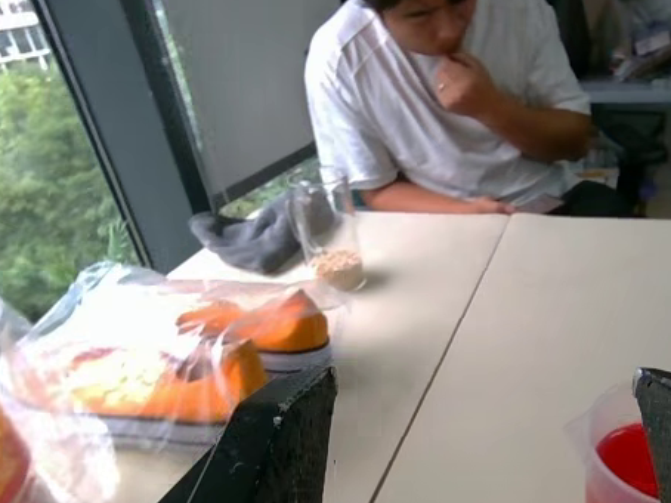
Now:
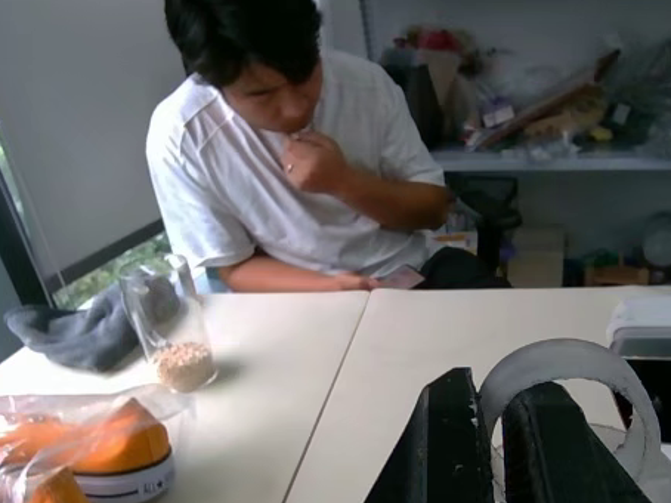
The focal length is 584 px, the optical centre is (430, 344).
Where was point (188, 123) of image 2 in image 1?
[344, 47]
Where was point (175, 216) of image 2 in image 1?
[327, 139]
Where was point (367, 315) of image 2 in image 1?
[506, 237]
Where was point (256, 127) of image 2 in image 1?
[408, 51]
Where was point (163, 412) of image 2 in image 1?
[325, 303]
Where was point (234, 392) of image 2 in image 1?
[381, 298]
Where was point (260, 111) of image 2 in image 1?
[417, 33]
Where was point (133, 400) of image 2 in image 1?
[301, 291]
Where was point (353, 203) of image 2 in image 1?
[497, 128]
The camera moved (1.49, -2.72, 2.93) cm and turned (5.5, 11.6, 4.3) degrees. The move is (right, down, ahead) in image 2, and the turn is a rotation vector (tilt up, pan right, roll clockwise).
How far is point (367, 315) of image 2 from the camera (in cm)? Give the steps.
Same point in image 1: (506, 237)
Lens distortion: small
With the camera's turn undone = (506, 237) rotated by (-5.5, -11.6, -4.3) degrees = (381, 294)
Disparity in y = 294 - 315 = -21 px
Pixels from centre = 294 - 344 = -50 px
Depth = (focal length * move down - pixels from centre * move ahead) / disparity = (584 * (-2.72) - (-50) * 2.93) / (-21) = (-1588.48 - (-146.5)) / (-21) = -1441.98 / (-21) = 68.7 cm
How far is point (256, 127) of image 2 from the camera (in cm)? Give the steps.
Same point in image 1: (408, 51)
Lens distortion: small
With the camera's turn undone = (408, 51) rotated by (-5.5, -11.6, -4.3) degrees = (271, 117)
Disparity in x = 271 - 256 = 15 px
Pixels from centre = 271 - 430 = -159 px
Depth = (focal length * move right - pixels from centre * move ahead) / disparity = (584 * 1.49 - (-159) * 2.93) / 15 = (870.16 - (-465.87)) / 15 = 1336.03 / 15 = 89.1 cm
